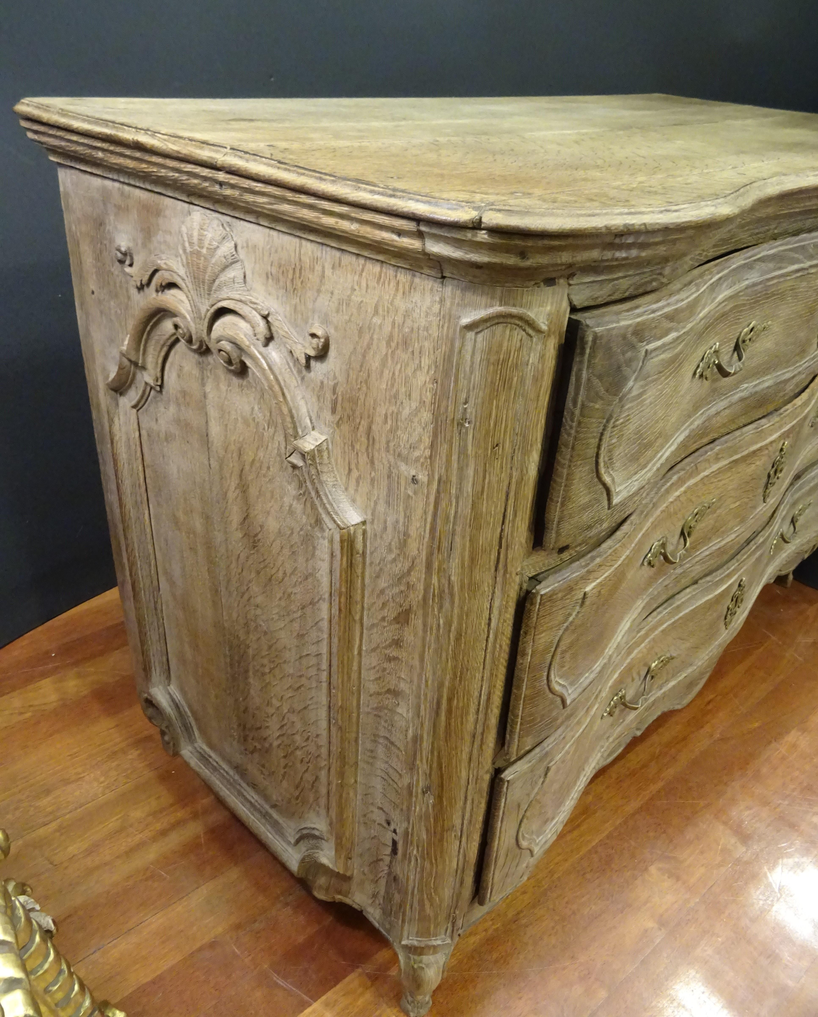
From the viewpoint of this photo, the brass keyhole escutcheon at x=775, y=471 is 1.75 metres away.
Straight-line distance, the brass hardware at x=683, y=537 to the carved scroll ornament at x=199, y=310: 0.69 metres.
The z-distance from the camera to the brass hardware at x=683, y=537 is 1.59 metres.
When the carved scroll ornament at x=199, y=310 and point x=99, y=714 are compared by camera distance, the farther is point x=99, y=714.
The real-world distance between point x=99, y=714 and the brass keyhole escutcheon at x=775, y=471 is approximately 1.15 metres.
Point x=176, y=237 is at a depth of 1.35 metres.
Along the camera's viewing axis, point x=33, y=850 is 1.76 metres out.
